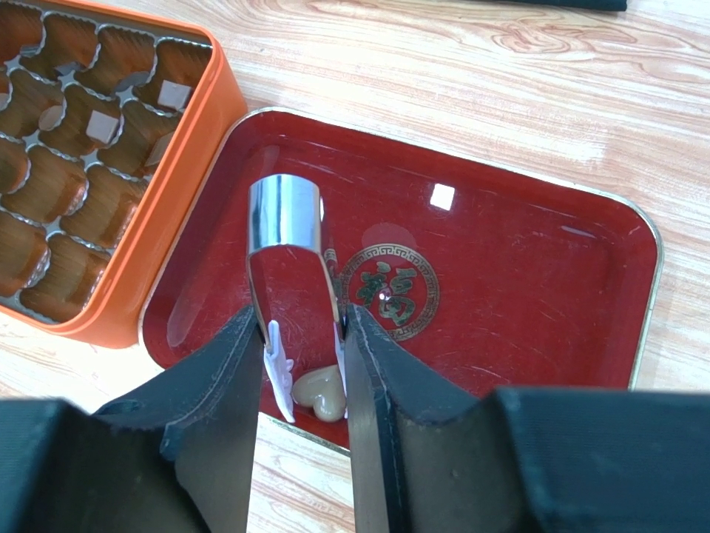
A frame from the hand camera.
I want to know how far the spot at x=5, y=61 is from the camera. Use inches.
around 11.5 in
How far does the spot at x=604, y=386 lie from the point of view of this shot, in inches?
around 9.5 in
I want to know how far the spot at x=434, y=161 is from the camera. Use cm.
around 27.7 cm
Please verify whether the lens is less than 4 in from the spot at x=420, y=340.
nope
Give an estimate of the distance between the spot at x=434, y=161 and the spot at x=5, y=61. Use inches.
around 11.4 in
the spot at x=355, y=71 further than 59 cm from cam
nope
